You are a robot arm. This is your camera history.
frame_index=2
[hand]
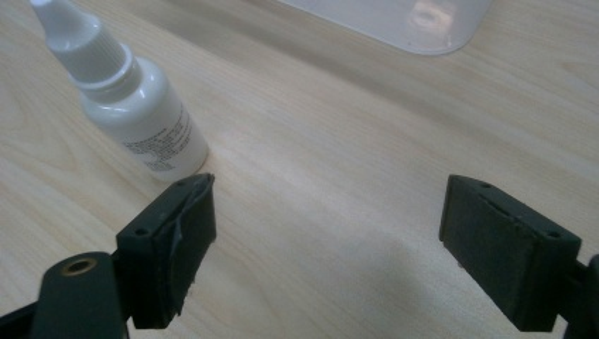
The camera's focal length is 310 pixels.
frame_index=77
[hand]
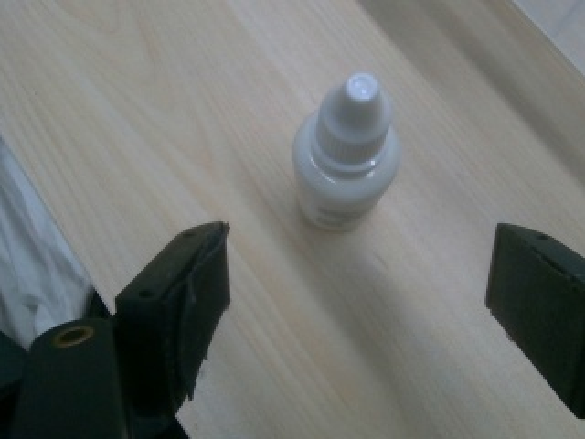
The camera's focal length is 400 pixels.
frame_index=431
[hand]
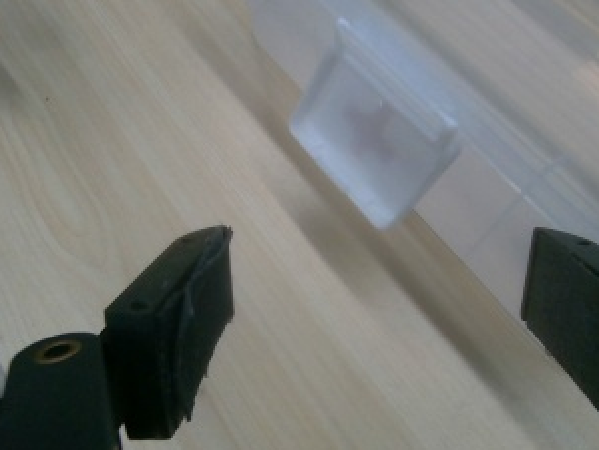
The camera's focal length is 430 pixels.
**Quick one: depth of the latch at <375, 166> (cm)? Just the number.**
18.0

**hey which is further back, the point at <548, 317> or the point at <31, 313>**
point at <31, 313>

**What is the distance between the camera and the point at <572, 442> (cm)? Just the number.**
19.1

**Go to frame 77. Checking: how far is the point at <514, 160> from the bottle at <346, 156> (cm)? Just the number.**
10.4

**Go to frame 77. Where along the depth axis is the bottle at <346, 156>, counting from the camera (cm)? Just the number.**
9.3

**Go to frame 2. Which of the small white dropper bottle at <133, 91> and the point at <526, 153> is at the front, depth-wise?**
small white dropper bottle at <133, 91>

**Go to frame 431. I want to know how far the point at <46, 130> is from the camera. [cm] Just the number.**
27.1

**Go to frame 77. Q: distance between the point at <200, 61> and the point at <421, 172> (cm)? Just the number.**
10.5

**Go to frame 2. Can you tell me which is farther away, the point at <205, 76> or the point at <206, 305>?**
point at <205, 76>

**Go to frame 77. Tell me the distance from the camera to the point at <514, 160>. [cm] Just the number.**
15.8

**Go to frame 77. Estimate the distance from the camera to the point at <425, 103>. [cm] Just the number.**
16.5

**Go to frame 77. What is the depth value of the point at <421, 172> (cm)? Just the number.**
15.9

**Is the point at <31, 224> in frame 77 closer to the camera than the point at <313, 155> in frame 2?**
no

